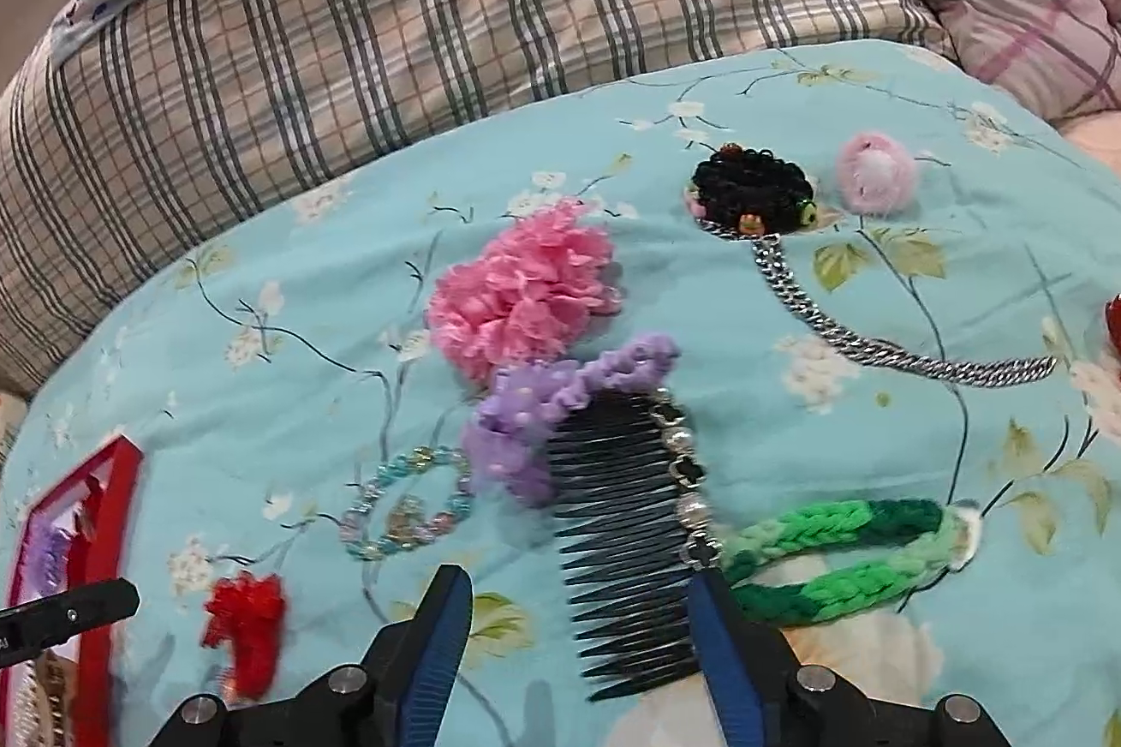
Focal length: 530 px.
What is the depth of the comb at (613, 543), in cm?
16.2
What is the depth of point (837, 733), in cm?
6.2
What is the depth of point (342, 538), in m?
0.230
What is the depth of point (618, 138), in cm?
31.5
